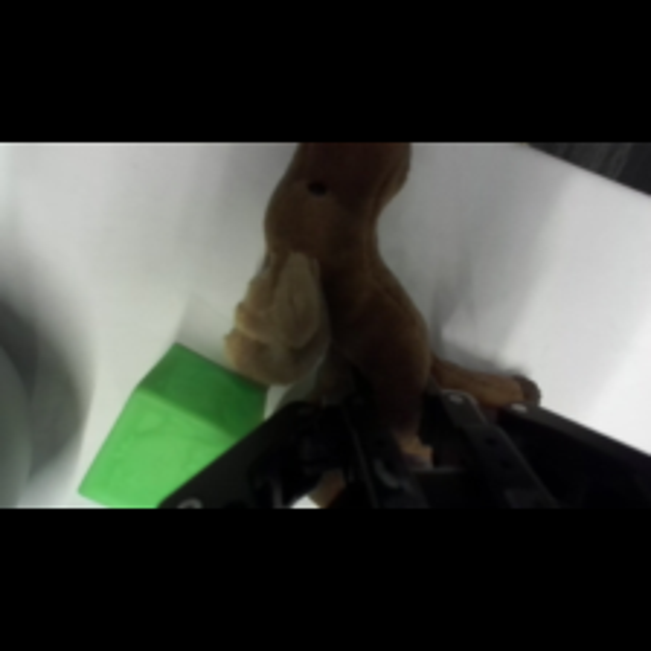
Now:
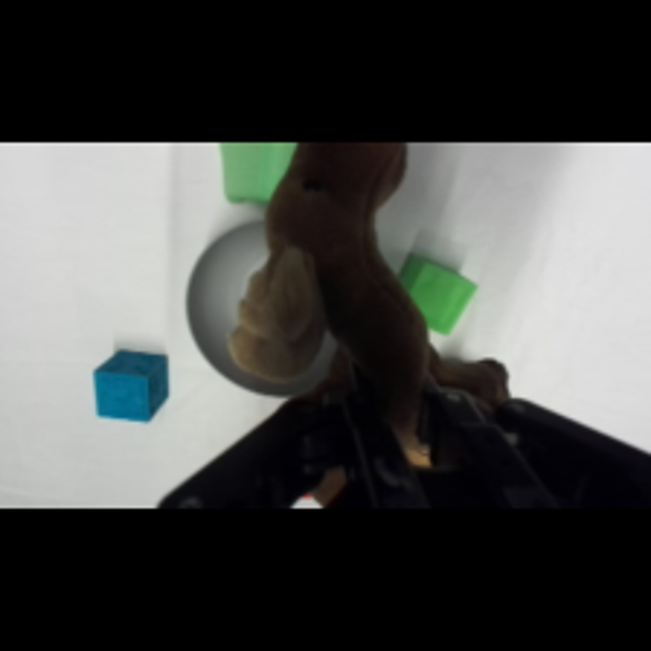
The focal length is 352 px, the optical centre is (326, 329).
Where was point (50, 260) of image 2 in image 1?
out of view
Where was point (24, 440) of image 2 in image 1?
out of view
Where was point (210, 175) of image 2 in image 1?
out of view
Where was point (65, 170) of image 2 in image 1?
out of view
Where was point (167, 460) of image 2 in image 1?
out of view
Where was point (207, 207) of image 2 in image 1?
out of view
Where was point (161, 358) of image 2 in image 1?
out of view
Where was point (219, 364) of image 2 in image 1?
out of view
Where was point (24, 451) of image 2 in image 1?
out of view
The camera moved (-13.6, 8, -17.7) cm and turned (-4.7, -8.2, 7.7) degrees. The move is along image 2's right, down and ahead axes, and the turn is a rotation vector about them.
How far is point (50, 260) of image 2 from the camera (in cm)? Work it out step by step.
Match in image 1: out of view, so can't triangulate
Depth ≈ 36.2 cm
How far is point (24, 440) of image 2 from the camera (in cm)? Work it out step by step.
Match in image 1: out of view, so can't triangulate
Depth ≈ 44.0 cm
